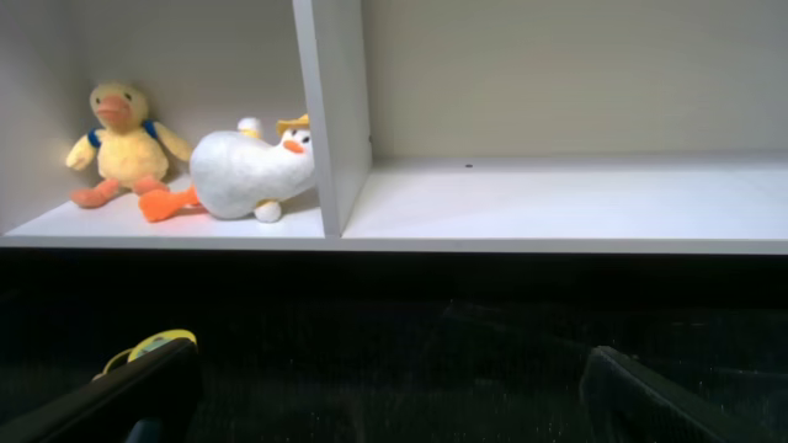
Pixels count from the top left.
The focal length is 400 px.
If the gripper were to line up with the yellow duck at (132, 159), would it shift left or right?
Answer: Left.
To grab the white duck at (250, 174), do I steer left or right?
Answer: Left.
if the hand moves 40cm straight ahead, does it still fall short of the yellow duck at (132, 159)
Return a boolean.
Answer: False
Robot self-check: advance 10cm in gripper direction; still short of the white duck at (250, 174)? Return a boolean.
Answer: True
